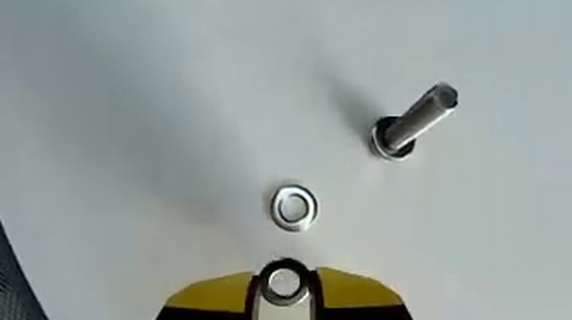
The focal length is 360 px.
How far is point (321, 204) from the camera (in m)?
0.148
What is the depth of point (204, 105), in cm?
16.2
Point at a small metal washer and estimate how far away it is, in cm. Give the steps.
Location: (288, 194)
Edge pixels: (271, 208), (317, 208)
Apparent size = 317 − 271 = 46 px
True size ≈ 1.9 cm
Distance from the camera = focal length × true size ÷ apparent size = 360 × 1.9 ÷ 46 = 14.9 cm
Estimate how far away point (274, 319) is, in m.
0.133
